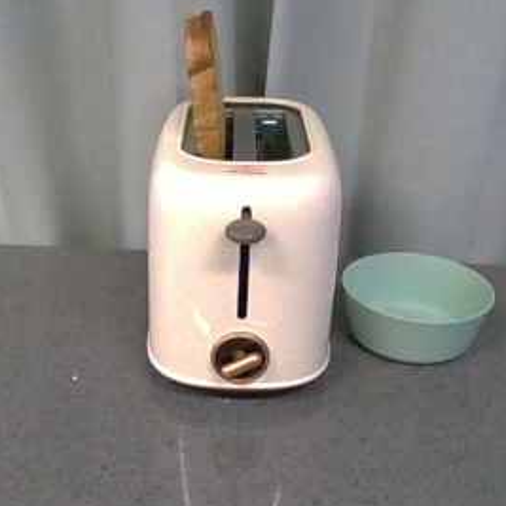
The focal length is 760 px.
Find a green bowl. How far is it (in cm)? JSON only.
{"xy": [410, 294], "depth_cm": 66.9}
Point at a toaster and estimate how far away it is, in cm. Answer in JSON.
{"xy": [241, 224], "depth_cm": 44.5}
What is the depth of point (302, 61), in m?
0.647
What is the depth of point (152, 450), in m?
0.497
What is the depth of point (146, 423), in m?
0.521
